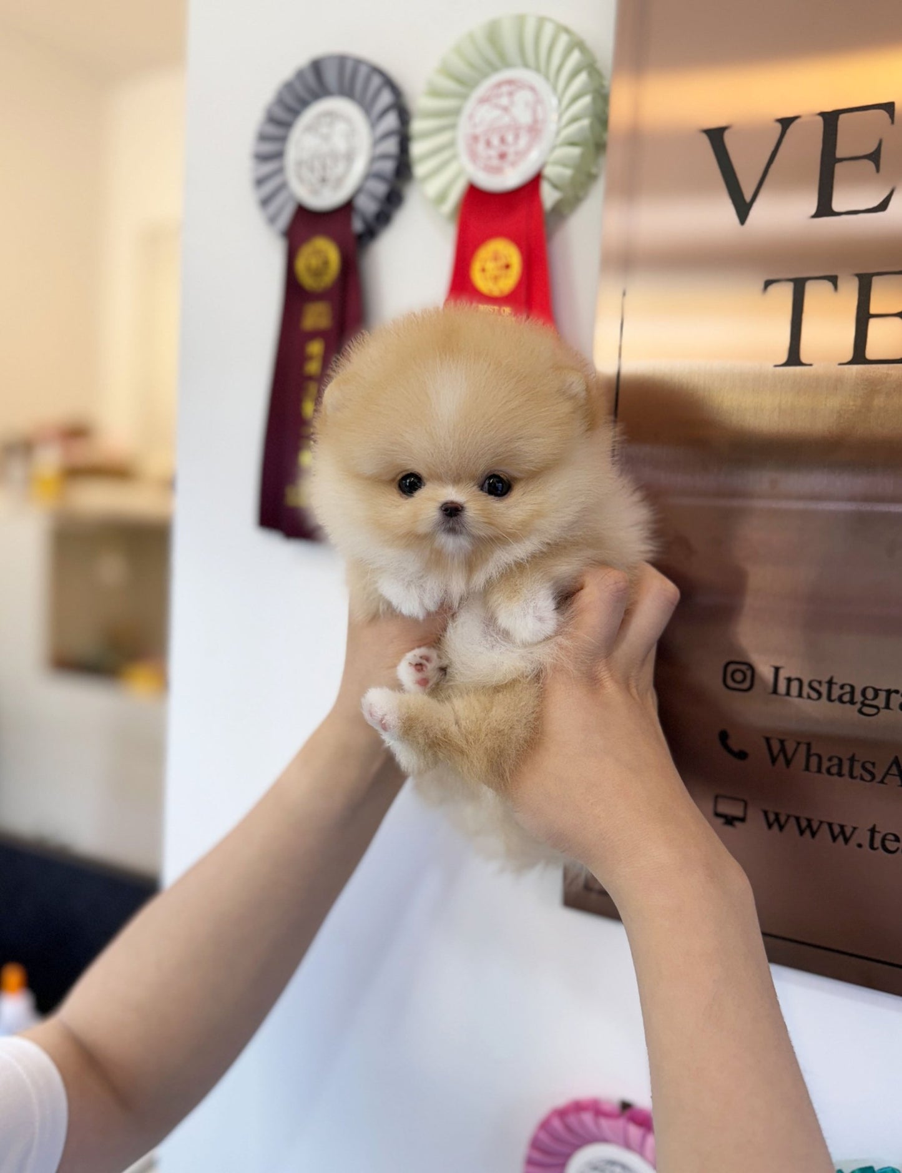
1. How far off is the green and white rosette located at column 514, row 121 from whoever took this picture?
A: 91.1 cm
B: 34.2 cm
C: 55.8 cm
C
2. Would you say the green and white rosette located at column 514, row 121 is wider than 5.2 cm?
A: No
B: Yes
B
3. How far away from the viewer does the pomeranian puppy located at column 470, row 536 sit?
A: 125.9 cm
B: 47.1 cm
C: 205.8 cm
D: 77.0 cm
B
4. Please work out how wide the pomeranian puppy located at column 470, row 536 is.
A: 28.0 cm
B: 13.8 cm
B
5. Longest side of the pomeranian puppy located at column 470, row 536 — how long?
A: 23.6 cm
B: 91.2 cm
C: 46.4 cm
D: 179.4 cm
A
